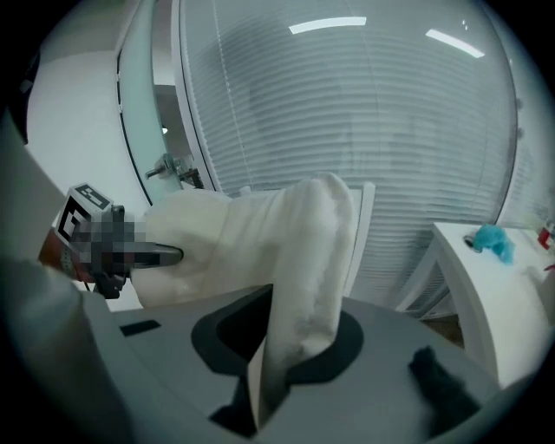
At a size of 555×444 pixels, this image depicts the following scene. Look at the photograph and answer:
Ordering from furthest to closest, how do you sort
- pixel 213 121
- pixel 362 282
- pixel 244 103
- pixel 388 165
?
pixel 362 282 > pixel 213 121 > pixel 244 103 > pixel 388 165

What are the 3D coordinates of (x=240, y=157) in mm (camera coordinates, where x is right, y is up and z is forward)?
(-123, 208, 395)

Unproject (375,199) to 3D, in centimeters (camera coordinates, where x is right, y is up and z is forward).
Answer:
(27.3, 5.9, 31.5)

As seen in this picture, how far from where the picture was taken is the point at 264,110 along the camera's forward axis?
0.956ft

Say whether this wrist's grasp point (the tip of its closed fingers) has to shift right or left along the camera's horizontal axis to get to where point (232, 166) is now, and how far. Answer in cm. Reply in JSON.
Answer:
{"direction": "left", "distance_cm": 15.2}

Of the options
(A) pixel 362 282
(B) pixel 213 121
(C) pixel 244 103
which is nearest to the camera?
(C) pixel 244 103

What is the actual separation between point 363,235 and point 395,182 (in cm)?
16.7

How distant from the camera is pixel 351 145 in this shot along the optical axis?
26.7cm

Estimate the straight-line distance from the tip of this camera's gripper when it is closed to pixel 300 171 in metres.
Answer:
0.32

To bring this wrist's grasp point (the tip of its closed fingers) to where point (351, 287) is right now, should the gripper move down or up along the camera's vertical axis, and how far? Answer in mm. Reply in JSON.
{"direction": "down", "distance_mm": 189}

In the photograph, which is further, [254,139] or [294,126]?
[254,139]

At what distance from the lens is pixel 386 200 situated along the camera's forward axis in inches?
11.94

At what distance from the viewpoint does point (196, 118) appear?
35.2 centimetres

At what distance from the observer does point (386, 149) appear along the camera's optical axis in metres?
0.24

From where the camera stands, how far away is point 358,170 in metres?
0.29

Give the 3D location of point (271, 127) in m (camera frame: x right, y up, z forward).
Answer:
(-0.017, 0.253, 0.313)

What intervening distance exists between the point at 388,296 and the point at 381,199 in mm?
545

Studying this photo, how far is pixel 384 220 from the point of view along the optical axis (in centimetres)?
33.3

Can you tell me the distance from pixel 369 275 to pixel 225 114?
31.57 inches

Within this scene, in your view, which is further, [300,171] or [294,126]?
[300,171]

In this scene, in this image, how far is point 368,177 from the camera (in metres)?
0.29

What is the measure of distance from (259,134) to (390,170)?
0.36 metres

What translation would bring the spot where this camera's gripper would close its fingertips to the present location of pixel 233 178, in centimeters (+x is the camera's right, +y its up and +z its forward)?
(-15.5, 20.8, 34.5)

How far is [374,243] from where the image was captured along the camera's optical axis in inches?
15.20

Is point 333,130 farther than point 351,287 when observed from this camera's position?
No

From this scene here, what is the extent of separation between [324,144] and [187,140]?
1.590 ft

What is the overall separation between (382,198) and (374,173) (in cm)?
7.9
